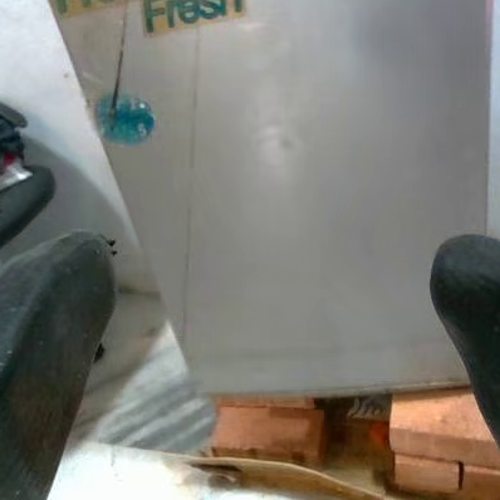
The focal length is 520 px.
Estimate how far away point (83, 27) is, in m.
0.588
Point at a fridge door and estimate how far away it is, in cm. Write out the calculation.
Position in the image: (332, 153)
Edge pixels: (109, 161), (489, 161)
Size in pixels = 489 - 109 = 380 px
Physical size: about 47.5 cm
Depth = focal length * physical size / size in pixels = 520 * 47.5 / 380 = 65.0 cm
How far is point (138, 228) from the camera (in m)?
0.746
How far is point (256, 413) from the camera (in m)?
1.001
